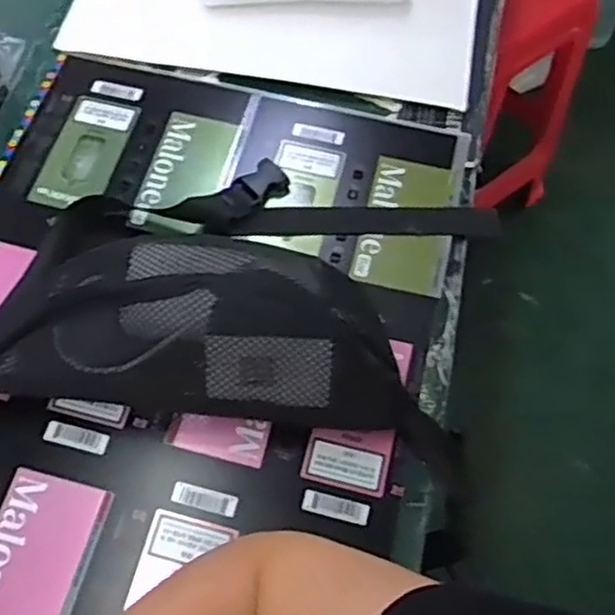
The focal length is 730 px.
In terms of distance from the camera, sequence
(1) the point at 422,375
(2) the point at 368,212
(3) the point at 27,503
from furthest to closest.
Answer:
(2) the point at 368,212 → (1) the point at 422,375 → (3) the point at 27,503

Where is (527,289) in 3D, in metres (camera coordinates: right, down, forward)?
(0.423, -0.034, 1.428)

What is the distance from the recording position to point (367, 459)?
487mm

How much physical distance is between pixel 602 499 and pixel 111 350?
3.409 feet

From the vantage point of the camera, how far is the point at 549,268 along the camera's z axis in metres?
1.474

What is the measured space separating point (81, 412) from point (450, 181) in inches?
13.46

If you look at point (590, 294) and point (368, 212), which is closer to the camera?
point (368, 212)

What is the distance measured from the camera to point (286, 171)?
0.602 metres

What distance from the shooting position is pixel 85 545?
17.91 inches

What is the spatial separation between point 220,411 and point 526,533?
0.980 metres

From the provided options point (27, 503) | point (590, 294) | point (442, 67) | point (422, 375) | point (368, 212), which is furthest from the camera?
point (590, 294)

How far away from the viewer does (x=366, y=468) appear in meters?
0.485

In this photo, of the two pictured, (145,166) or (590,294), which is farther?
(590,294)

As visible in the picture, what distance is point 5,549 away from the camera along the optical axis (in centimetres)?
44.8

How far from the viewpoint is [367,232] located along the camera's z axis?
1.895ft

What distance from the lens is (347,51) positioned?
67.9 centimetres

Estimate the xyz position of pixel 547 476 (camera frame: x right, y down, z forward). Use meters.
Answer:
(0.423, 0.299, 1.298)

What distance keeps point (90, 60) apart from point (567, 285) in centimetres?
109.5

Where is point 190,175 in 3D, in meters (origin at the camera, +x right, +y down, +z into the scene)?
(-0.095, -0.107, 0.596)

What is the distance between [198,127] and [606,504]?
39.75 inches

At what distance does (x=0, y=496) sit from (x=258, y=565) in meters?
0.197

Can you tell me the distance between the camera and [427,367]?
1.716ft

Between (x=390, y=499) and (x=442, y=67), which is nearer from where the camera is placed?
(x=390, y=499)
